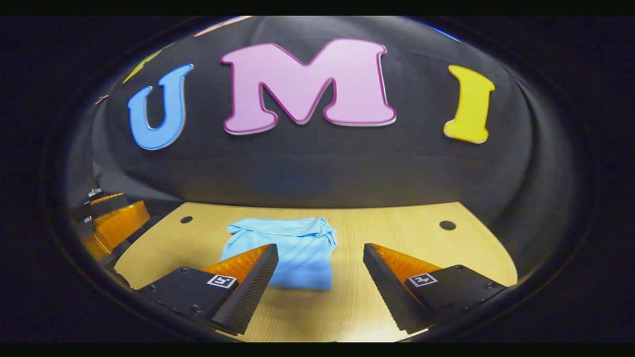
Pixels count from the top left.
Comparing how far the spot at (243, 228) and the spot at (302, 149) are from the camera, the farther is the spot at (243, 228).
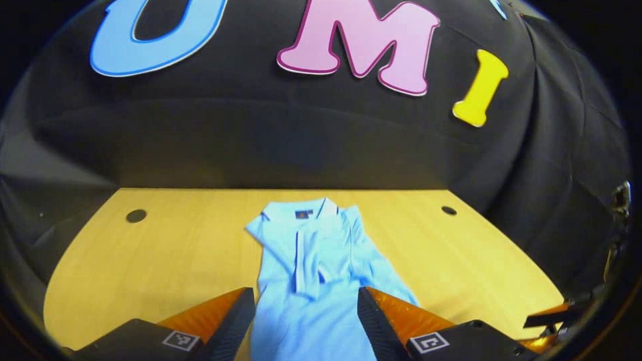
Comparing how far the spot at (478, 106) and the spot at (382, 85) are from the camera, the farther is the spot at (478, 106).
